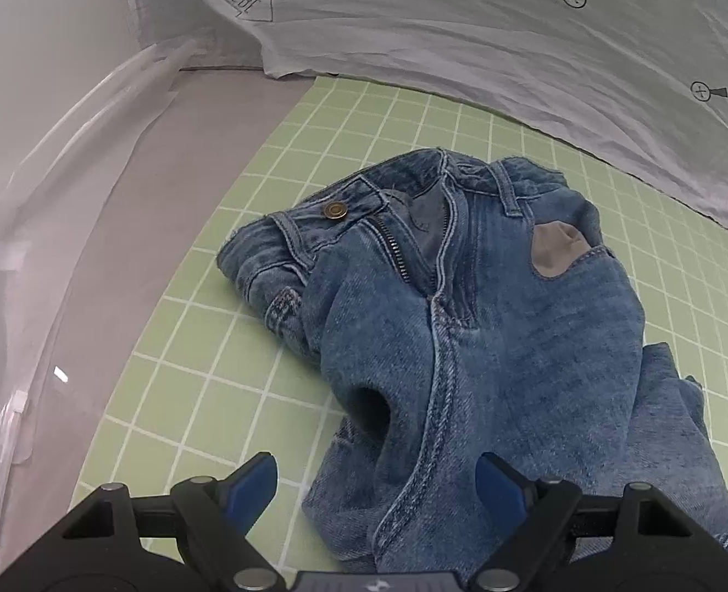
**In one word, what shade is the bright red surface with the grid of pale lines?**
Green

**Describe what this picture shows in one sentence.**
A crumpled pair of blue denim jeans lies on a green mat with a white grid, in front of a black gripper, with whitish sheeting around the edges.

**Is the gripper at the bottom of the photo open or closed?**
It is open

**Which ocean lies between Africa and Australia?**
The Indian Ocean

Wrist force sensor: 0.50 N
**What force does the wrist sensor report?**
0.50 N

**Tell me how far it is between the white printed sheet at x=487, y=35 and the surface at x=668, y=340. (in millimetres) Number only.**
379

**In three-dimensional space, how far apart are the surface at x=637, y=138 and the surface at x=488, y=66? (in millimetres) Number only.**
204

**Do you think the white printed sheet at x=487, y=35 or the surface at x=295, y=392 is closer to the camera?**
surface at x=295, y=392

